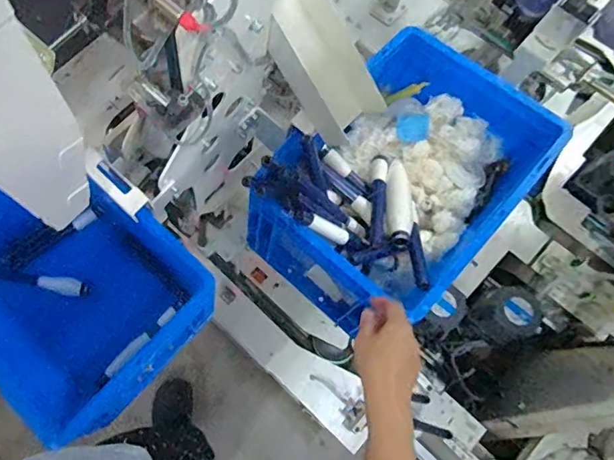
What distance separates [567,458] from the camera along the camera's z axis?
49.00 inches

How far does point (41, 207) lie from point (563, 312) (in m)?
1.254

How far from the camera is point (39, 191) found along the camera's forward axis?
443mm

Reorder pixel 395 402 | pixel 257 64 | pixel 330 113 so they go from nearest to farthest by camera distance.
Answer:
pixel 395 402 < pixel 257 64 < pixel 330 113

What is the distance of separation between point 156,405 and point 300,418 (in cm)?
38.4

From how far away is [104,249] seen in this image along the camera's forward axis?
0.854 m

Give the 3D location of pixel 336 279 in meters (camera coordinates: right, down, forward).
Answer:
(0.041, 0.080, 0.832)

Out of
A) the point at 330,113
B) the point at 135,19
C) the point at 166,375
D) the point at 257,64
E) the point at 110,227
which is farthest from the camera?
the point at 166,375

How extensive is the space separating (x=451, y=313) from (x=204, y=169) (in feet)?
2.143

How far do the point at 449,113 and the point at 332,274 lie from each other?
12.74 inches

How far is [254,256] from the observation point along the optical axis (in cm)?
121.1

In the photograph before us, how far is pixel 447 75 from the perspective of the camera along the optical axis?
2.846ft

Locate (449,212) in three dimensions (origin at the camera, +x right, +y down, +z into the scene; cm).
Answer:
(21.5, -2.9, 83.7)

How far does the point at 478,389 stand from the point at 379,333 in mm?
898

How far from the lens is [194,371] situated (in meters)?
1.317

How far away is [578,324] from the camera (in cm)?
134.0

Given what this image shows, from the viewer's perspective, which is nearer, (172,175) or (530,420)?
(172,175)

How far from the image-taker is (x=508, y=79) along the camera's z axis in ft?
3.109

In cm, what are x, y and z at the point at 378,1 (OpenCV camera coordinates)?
(14.8, -50.6, 111.7)

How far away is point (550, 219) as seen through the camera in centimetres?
140.2

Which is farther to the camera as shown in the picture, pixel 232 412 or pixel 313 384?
pixel 232 412

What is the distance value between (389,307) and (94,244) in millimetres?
553

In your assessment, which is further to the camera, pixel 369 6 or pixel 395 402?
pixel 369 6
